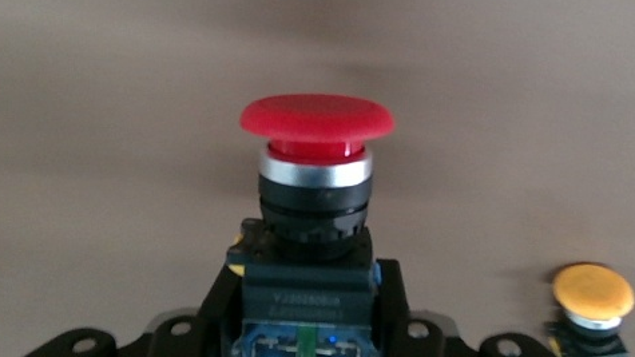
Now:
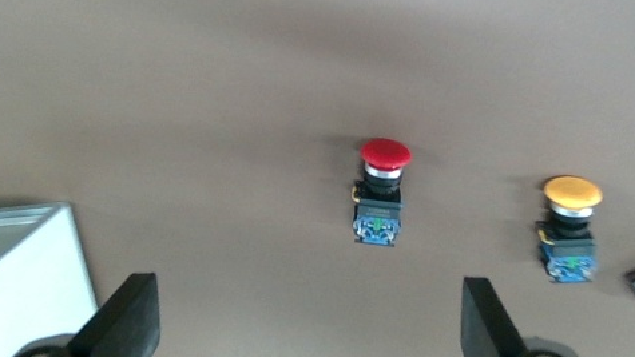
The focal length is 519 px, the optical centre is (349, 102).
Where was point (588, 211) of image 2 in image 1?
[618, 321]
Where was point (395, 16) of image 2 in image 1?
[316, 69]
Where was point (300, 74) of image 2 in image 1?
[190, 160]
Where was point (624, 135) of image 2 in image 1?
out of view
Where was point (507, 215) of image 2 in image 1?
[504, 320]
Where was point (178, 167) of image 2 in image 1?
[41, 298]
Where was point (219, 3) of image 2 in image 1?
[57, 71]
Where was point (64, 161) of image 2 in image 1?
out of view
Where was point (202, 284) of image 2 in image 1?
out of view
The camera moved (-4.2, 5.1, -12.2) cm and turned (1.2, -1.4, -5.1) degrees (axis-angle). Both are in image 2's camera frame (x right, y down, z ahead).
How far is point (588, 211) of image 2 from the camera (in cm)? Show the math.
Same point in image 1: (618, 321)
Lens distortion: small
With the camera's turn undone = (618, 321) rotated by (-1.2, 1.4, 5.1) degrees = (615, 361)
Disparity in y = 361 − 211 = 150 px
Pixels from centre = 361 − 102 = 259 px
Depth = (focal length × move down − pixels from centre × move ahead) / disparity = (519 × 5.1 − 259 × (-12.2)) / 150 = (2646.9 − (-3159.8)) / 150 = 5806.7 / 150 = 38.7 cm
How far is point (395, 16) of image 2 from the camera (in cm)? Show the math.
Same point in image 1: (316, 69)
Lens distortion: small
With the camera's turn undone = (316, 69) rotated by (-1.2, 1.4, 5.1) degrees = (331, 78)
Disparity in x = 331 − 395 = -64 px
Pixels from centre = 331 − 349 = -18 px
Depth = (focal length × move right − pixels from centre × move ahead) / disparity = (519 × (-4.2) − (-18) × (-12.2)) / (-64) = (-2179.8 − 219.6) / (-64) = -2399.4 / (-64) = 37.5 cm
